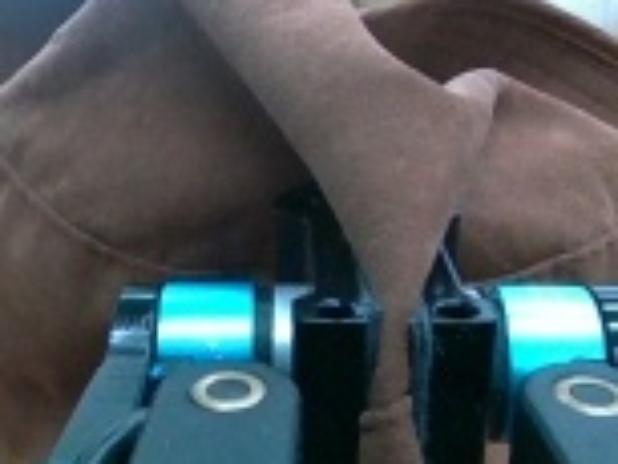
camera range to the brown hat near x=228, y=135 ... 124 millimeters
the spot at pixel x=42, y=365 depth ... 138 millimeters
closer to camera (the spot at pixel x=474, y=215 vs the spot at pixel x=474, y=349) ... the spot at pixel x=474, y=349
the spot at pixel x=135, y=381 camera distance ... 82 millimeters
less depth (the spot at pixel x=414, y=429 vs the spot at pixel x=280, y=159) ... the spot at pixel x=414, y=429
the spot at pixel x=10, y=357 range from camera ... 141 millimeters
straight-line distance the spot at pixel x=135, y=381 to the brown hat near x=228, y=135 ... 51 millimeters
